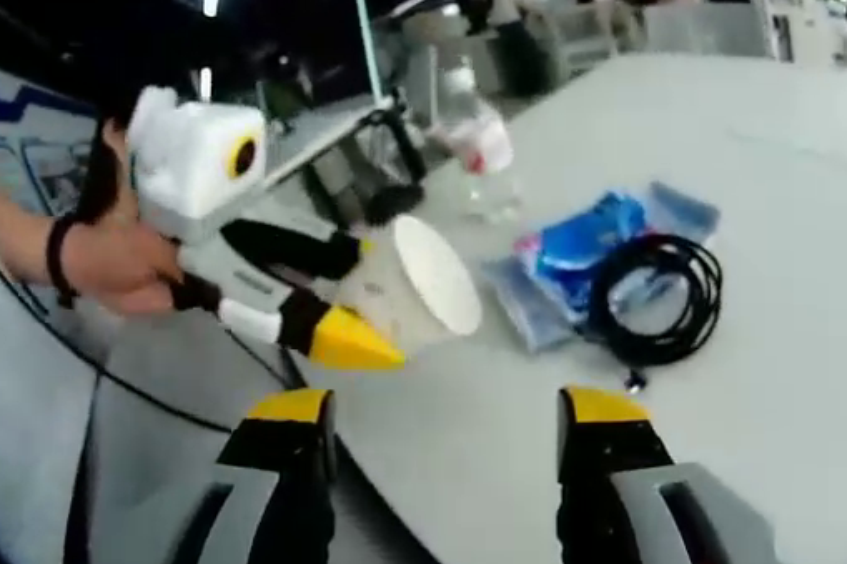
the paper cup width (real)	0.068 meters
